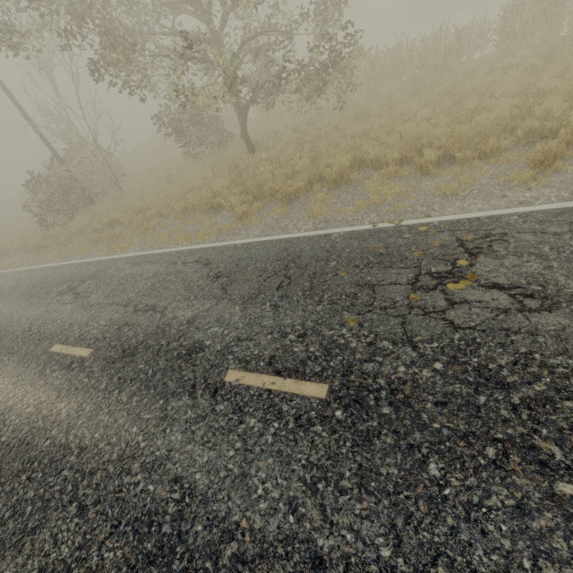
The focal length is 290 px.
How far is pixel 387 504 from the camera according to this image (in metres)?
2.43

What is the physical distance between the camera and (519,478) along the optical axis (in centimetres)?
226

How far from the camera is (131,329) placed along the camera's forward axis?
19.2ft

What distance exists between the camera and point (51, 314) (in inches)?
306

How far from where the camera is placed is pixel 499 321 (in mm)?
3264

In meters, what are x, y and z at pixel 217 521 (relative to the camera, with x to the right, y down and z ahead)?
(-0.68, 2.29, 2.79)

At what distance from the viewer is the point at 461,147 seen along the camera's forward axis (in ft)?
22.0

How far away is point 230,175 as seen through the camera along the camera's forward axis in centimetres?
1123

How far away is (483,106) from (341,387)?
9.63m

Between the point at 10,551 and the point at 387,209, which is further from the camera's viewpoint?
the point at 387,209

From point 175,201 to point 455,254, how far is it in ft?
38.2

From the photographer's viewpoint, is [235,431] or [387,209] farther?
[387,209]

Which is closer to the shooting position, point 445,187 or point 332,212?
point 445,187

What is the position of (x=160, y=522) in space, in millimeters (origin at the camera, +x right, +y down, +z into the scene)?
(-1308, 2453, 2979)

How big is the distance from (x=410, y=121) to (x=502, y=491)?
32.0ft

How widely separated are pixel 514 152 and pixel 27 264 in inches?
747

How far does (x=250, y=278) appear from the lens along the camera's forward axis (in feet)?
18.8

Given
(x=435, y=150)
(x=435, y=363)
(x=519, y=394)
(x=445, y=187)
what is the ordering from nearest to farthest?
(x=519, y=394)
(x=435, y=363)
(x=445, y=187)
(x=435, y=150)

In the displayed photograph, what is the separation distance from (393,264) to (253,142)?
12189 millimetres

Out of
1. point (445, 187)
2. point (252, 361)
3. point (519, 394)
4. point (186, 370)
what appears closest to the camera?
point (519, 394)

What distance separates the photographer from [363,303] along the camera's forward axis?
418 centimetres

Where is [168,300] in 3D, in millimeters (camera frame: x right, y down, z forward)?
(-2541, 300, 6184)
